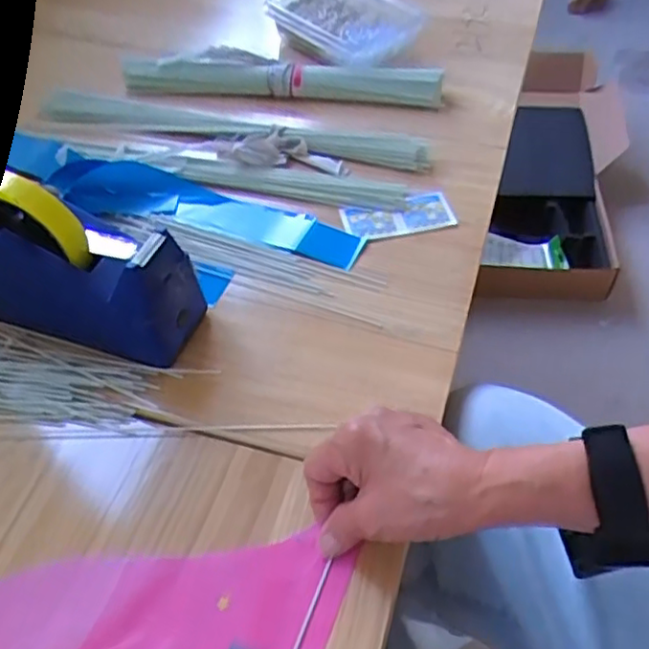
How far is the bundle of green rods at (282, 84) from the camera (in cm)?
72.6
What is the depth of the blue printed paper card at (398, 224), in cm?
61.2
